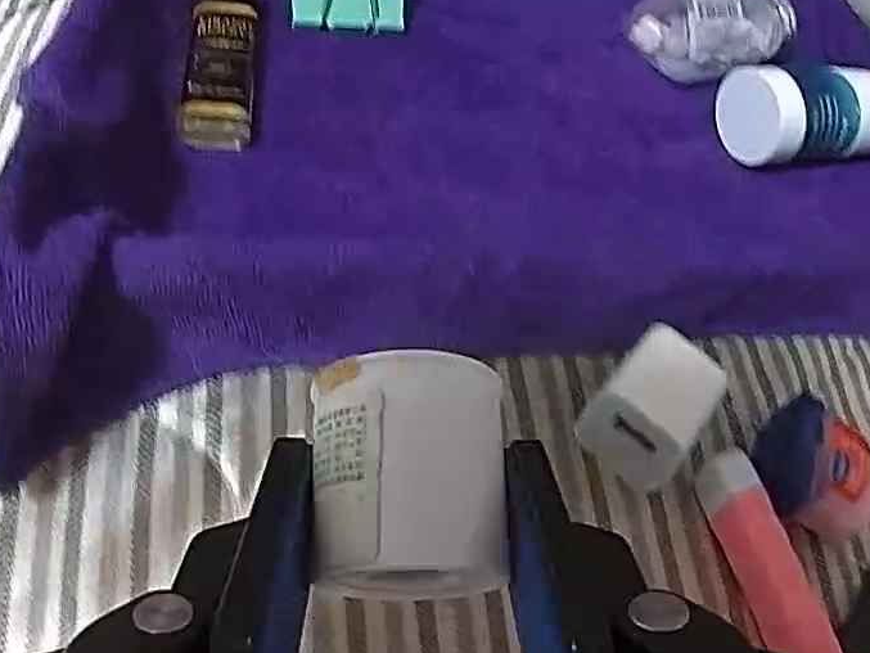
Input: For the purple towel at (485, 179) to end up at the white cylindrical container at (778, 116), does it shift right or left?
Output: right
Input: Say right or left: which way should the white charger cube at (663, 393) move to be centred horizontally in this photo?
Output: left
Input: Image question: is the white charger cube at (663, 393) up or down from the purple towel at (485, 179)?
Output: down
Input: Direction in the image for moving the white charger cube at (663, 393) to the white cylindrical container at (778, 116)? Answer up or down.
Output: up
